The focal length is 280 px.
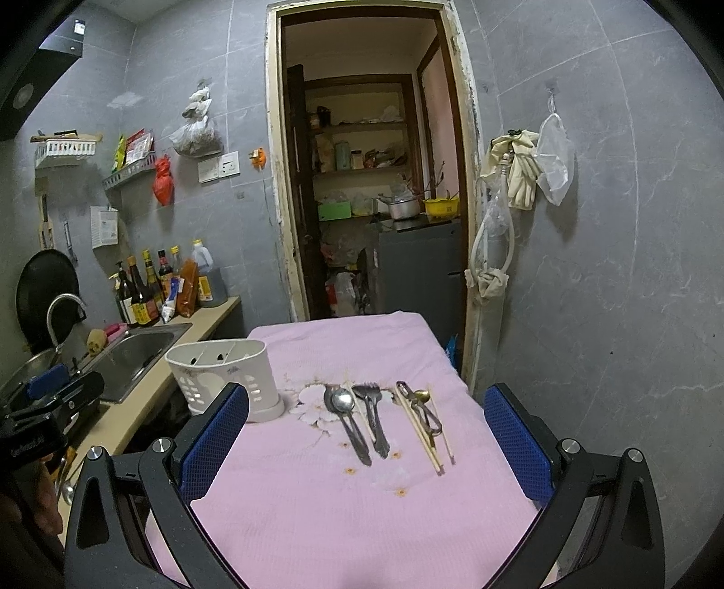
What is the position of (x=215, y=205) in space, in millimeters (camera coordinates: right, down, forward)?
(-554, -377, 884)

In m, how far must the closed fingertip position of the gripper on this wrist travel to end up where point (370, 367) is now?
0.425

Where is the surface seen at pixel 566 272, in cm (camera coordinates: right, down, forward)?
(58.1, -9.5, 64.1)

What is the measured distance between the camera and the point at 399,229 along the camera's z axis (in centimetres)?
135.2

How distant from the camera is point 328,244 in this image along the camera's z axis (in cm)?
215.2

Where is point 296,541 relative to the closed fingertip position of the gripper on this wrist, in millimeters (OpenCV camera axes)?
(-77, 225, 90)

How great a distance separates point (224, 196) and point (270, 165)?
0.205 meters

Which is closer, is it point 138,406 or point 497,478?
point 497,478

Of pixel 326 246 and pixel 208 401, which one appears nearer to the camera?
pixel 208 401

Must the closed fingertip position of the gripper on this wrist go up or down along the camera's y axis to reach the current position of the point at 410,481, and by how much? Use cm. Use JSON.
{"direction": "down", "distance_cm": 18.2}

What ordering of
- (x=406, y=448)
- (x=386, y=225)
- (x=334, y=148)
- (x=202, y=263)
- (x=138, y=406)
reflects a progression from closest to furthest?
(x=406, y=448) → (x=138, y=406) → (x=202, y=263) → (x=386, y=225) → (x=334, y=148)

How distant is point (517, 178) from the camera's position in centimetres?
70.3

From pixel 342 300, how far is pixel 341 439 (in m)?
1.654

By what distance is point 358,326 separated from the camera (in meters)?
0.699

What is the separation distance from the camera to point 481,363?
3.910 feet

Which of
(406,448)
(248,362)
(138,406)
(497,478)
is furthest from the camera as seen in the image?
(138,406)

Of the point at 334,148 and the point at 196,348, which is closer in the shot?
the point at 196,348

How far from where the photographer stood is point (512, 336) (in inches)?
39.82

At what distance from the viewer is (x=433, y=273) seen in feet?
4.712

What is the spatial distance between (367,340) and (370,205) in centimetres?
174.7

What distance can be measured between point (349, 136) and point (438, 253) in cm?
136.5

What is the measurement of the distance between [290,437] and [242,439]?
0.273 ft

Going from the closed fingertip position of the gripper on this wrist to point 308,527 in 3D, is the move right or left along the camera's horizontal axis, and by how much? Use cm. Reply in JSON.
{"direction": "left", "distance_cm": 6.5}

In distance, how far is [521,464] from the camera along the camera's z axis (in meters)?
0.070

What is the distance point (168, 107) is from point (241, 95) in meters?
0.349

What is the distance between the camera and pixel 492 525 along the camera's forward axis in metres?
0.214

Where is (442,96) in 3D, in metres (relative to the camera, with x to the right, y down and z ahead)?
(0.486, -1.294, 1.309)
